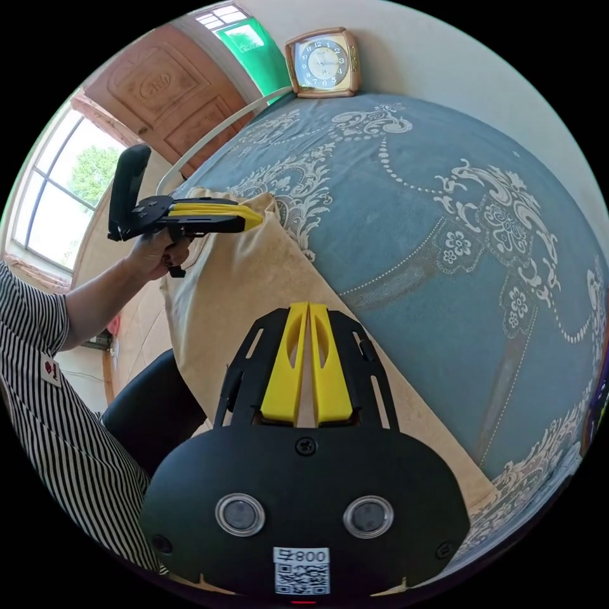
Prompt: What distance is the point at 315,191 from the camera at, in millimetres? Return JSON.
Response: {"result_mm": 356}

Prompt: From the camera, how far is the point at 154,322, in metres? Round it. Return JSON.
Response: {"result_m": 1.81}

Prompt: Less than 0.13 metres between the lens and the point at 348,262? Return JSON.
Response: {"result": false}

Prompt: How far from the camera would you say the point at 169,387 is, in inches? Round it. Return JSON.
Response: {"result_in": 13}

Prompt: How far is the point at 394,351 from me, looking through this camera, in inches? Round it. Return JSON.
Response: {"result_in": 9}

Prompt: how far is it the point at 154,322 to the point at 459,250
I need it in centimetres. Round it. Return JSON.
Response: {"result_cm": 272}

